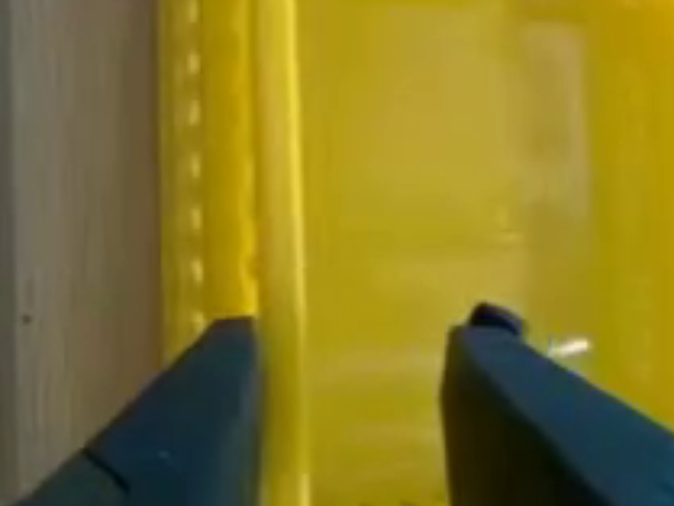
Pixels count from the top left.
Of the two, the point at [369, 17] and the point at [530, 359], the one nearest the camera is the point at [530, 359].
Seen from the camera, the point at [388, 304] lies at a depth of 9.1 inches.
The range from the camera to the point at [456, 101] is 9.3 inches.
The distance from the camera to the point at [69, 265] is 8.7 inches.
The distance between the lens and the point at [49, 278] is 8.6 inches.
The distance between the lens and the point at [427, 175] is 9.2 inches.
